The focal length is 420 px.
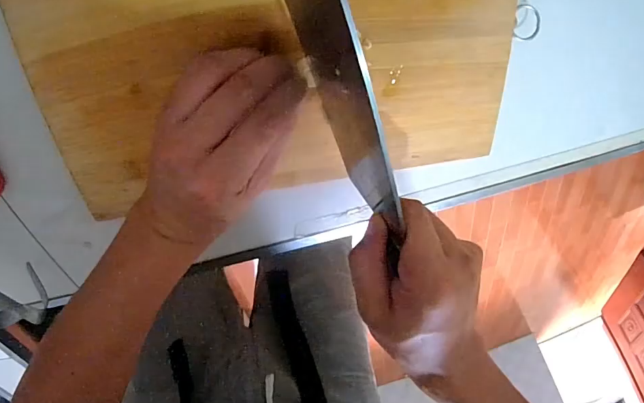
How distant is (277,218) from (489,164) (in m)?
0.21

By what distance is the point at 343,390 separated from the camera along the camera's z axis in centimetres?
51.1

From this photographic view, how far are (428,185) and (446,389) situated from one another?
0.597ft

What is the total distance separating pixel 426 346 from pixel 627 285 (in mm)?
2905

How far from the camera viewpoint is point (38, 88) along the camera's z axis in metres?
0.22

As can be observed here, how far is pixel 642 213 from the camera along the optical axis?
1802mm

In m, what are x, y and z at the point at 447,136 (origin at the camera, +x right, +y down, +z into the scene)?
(0.102, -0.053, 0.327)

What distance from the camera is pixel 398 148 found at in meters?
0.32

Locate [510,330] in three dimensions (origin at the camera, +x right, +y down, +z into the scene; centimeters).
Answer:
(118.0, 78.4, 233.7)

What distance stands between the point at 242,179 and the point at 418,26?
0.15m

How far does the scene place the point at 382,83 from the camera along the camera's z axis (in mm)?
283

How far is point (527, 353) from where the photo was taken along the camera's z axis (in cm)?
225.0

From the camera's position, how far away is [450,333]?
0.24m

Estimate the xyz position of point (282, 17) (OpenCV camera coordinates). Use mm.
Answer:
(-21, -105, 223)

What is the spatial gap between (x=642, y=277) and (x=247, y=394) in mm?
2720

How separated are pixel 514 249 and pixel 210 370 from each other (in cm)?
171.4

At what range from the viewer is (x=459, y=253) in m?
0.23

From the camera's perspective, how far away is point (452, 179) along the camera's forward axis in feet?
1.24
